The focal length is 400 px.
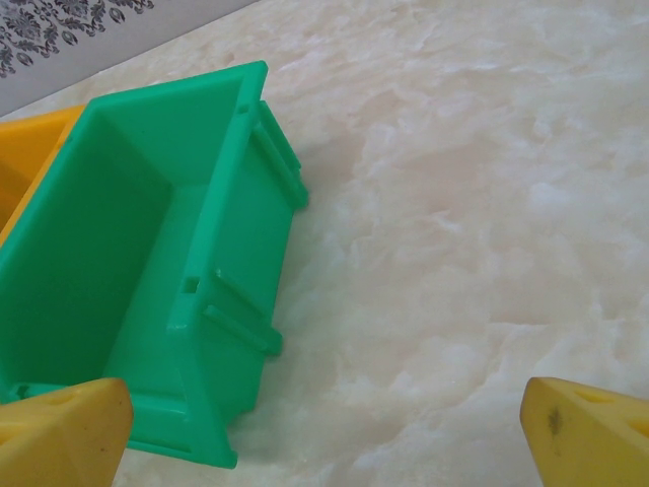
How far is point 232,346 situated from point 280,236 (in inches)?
3.03

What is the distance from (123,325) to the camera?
24.2 cm

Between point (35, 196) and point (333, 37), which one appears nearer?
point (35, 196)

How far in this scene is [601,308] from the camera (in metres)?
0.166

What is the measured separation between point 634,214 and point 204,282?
190mm

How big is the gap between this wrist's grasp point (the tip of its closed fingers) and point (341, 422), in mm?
95

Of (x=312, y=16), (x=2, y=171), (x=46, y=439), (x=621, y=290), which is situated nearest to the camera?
(x=46, y=439)

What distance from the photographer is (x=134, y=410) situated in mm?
167

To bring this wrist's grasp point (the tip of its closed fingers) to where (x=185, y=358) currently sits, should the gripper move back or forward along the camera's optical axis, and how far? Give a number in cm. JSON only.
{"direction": "forward", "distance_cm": 4.6}

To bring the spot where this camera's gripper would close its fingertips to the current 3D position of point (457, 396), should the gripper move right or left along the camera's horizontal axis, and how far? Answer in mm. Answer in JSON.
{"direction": "right", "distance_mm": 56}

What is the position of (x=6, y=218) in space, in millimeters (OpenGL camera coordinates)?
(-237, 22, -294)

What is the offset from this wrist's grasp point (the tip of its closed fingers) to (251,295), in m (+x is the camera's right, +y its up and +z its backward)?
(-0.033, 0.014, -0.083)

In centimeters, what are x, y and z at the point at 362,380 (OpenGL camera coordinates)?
(1.7, -6.1, -18.4)

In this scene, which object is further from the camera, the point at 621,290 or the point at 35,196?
the point at 35,196

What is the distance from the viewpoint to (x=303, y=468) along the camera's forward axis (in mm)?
173

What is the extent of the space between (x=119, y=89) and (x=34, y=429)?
0.429 meters

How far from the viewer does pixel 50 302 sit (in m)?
0.200

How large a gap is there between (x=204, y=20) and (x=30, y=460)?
1.493 feet

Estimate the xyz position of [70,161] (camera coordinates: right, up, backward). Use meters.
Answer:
(-0.138, 0.047, -0.215)

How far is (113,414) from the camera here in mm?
86

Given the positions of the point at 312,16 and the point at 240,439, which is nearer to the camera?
the point at 240,439

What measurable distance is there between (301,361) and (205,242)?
0.082 metres

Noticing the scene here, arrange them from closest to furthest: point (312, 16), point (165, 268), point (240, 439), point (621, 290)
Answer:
point (621, 290), point (240, 439), point (165, 268), point (312, 16)

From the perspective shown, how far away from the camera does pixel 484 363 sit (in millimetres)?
170

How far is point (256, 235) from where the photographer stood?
0.194 metres

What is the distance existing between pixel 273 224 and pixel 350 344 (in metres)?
0.075

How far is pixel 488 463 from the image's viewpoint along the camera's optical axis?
0.152m
